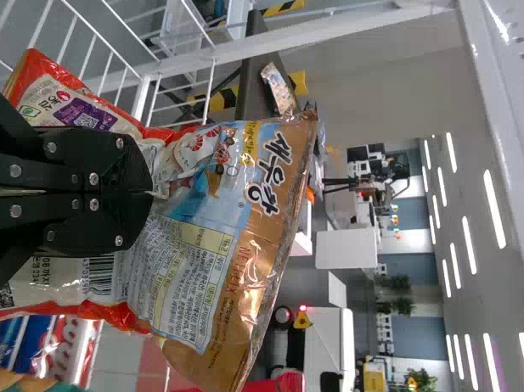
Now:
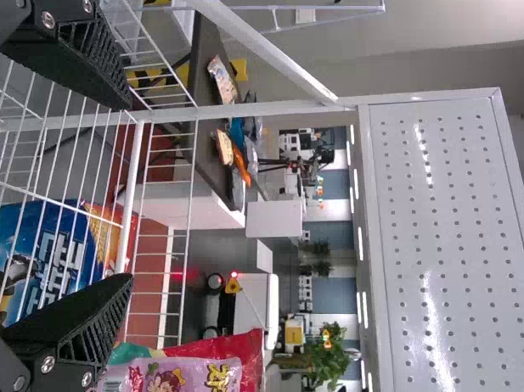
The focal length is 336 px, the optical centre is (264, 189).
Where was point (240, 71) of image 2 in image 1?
[299, 84]
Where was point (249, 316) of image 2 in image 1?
[321, 355]
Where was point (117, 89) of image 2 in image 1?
moved
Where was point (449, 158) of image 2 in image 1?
out of view
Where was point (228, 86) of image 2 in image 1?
[285, 93]
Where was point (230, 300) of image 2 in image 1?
[299, 337]
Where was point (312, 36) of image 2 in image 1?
[377, 38]
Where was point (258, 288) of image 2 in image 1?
[330, 323]
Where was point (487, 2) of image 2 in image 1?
out of view
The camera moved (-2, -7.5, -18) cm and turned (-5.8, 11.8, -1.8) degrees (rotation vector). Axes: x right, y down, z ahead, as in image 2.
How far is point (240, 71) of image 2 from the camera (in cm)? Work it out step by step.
In image 1: (299, 84)
Lens distortion: small
Without the rotation = (299, 84) rotated by (5.8, -11.8, 1.8) degrees = (233, 45)
Shift in y = 45 - 71 = -26 px
Pixels from centre = 45 - 189 = -144 px
Depth = (focal length · move down - pixels from centre · move ahead) / shift = (336 · (-7.5) - (-144) · (-18)) / (-26) = (-2520 - 2592) / (-26) = -5112 / (-26) = 196.6 cm
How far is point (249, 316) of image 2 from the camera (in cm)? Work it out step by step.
In image 1: (321, 355)
Lens distortion: small
Without the rotation = (321, 355) rotated by (5.8, -11.8, 1.8) degrees = (246, 313)
Shift in x = 246 - 249 = -3 px, too small to triangulate
Depth ≈ 319.7 cm
